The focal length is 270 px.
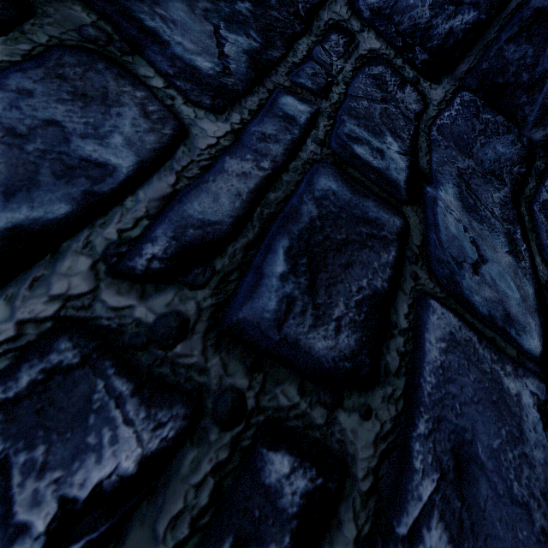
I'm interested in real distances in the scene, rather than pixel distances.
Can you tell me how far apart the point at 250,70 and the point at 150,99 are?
38 cm

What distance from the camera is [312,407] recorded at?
1.68 feet

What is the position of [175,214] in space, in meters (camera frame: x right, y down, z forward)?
(-0.20, -0.12, 0.56)

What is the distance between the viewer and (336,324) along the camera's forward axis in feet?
2.00

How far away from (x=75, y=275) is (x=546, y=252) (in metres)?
1.70

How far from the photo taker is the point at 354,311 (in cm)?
64

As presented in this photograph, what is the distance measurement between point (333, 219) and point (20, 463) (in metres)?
0.73

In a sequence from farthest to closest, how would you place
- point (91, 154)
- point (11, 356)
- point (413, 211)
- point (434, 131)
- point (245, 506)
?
point (434, 131) → point (413, 211) → point (91, 154) → point (245, 506) → point (11, 356)

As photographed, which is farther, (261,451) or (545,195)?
(545,195)

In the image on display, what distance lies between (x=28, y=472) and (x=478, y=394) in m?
0.90

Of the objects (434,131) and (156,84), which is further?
(434,131)

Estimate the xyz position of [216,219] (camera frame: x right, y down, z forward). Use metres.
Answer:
(-0.13, -0.12, 0.60)

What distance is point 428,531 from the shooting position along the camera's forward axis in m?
0.50

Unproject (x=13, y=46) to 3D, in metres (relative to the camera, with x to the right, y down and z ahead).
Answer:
(-0.54, -0.47, 0.57)

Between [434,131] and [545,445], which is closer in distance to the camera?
[545,445]

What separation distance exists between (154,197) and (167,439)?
0.44 m

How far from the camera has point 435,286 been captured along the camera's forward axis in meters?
0.80

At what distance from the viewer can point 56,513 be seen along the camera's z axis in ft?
1.10

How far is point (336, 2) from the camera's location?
1.19 m

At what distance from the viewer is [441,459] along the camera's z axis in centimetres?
58

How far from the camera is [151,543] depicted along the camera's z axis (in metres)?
0.36

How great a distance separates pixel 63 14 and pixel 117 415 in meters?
0.92

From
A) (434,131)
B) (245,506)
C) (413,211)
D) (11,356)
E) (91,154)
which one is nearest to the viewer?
(11,356)
